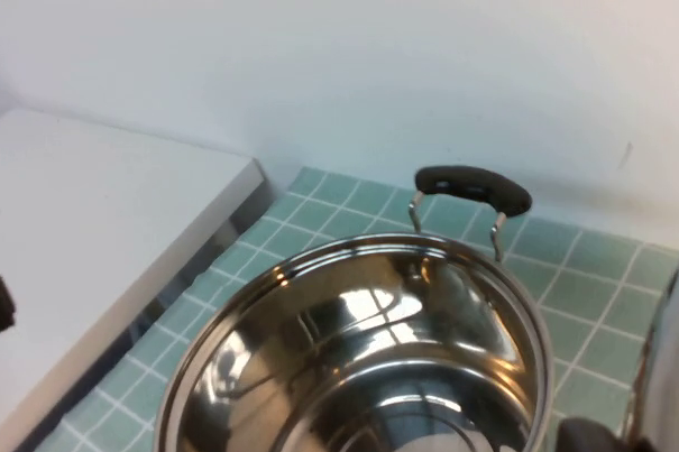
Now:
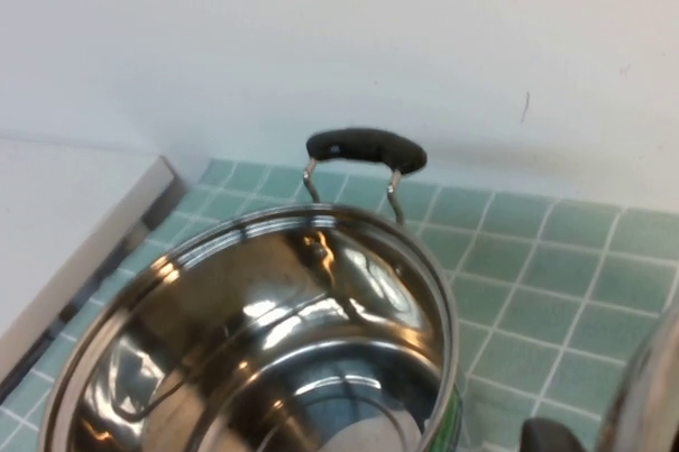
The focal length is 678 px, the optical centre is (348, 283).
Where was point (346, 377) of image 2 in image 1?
[426, 396]
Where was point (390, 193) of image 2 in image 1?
[492, 233]
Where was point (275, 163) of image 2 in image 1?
[364, 178]
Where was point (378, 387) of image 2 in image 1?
[457, 410]
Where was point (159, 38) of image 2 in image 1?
[271, 55]
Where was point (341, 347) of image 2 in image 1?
[426, 366]
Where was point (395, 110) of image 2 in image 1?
[492, 143]
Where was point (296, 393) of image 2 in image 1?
[378, 405]
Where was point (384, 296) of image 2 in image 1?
[476, 327]
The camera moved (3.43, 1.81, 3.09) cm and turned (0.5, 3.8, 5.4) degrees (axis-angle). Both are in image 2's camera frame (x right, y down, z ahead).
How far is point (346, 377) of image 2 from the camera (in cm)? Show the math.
In image 1: (426, 396)
Lens distortion: small
Without the rotation = (426, 396) rotated by (-0.5, -3.8, -5.4) degrees = (391, 396)
Parallax in x = 391 - 346 = 45 px
Pixels from centre = 391 - 348 = 43 px
Depth = (focal length * move right - pixels from centre * move ahead) / parallax = (678 * 3.43 - 43 * 3.09) / 45 = (2325.54 - 132.87) / 45 = 2192.67 / 45 = 48.7 cm
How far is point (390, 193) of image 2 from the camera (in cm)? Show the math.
In image 1: (492, 233)
Lens distortion: small
Without the rotation = (492, 233) rotated by (-0.5, -3.8, -5.4) degrees = (441, 228)
Parallax in x = 441 - 390 = 51 px
Pixels from centre = 441 - 348 = 93 px
Depth = (focal length * move right - pixels from centre * move ahead) / parallax = (678 * 3.43 - 93 * 3.09) / 51 = (2325.54 - 287.37) / 51 = 2038.17 / 51 = 40.0 cm
